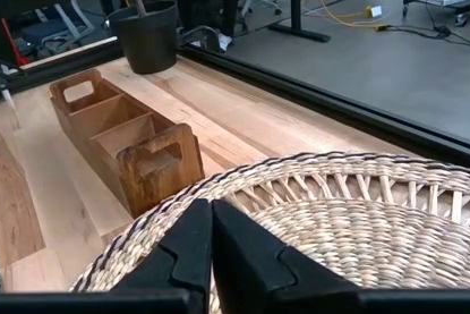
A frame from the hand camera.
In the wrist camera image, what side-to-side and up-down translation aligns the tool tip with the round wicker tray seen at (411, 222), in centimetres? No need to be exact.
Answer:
15 cm right, then 8 cm down
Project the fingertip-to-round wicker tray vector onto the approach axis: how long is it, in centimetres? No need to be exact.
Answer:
Roughly 13 cm
